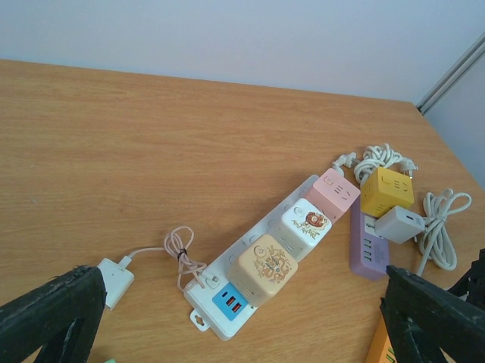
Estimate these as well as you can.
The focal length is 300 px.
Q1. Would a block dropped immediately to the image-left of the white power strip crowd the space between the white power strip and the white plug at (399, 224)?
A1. no

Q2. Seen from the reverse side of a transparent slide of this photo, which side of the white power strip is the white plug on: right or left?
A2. left

